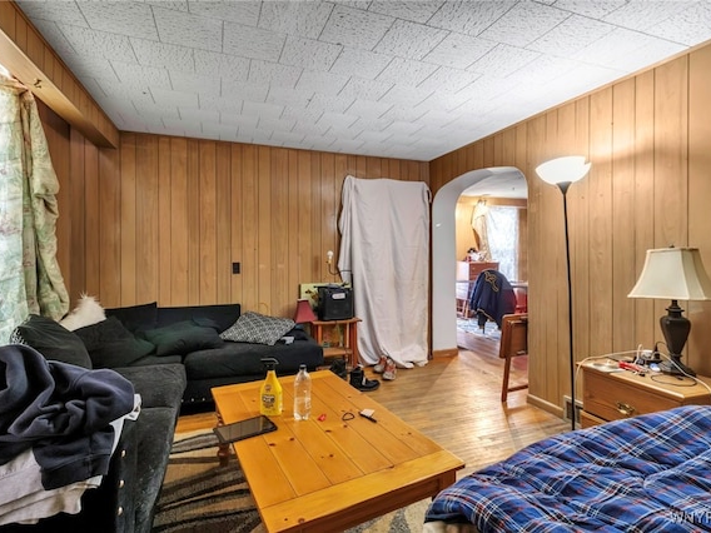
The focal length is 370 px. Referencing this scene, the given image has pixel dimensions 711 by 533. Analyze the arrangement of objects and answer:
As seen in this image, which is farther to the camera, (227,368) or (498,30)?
(227,368)

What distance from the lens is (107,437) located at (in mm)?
1034

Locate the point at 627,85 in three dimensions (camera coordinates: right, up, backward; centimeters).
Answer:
(176, 118, -245)

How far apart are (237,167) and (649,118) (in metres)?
3.37

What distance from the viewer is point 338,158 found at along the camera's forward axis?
422 centimetres

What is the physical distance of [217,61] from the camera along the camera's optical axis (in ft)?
7.13

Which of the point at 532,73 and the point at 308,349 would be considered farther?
the point at 308,349

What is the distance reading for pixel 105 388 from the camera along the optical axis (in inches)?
42.9

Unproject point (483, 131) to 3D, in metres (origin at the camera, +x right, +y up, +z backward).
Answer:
(1.19, 1.26, -3.49)

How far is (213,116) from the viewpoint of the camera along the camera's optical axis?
3.06 metres

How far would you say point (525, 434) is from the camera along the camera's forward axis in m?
2.65

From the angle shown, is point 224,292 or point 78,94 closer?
point 78,94

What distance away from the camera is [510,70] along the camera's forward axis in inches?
90.9

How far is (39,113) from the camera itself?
7.90 ft

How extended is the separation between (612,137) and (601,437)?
2196mm

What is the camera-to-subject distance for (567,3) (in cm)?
169

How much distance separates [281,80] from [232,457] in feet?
7.92

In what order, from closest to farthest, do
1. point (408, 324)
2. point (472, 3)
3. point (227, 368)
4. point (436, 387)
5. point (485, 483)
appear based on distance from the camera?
point (485, 483) < point (472, 3) < point (227, 368) < point (436, 387) < point (408, 324)

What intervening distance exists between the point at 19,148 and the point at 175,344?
1.61 m

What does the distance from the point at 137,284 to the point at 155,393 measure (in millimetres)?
1803

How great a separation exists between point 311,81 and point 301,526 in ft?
7.97

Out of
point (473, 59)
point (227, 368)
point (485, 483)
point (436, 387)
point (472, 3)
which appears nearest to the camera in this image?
point (485, 483)

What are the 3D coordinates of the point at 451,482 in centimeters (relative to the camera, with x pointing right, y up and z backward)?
(36, -82, -140)
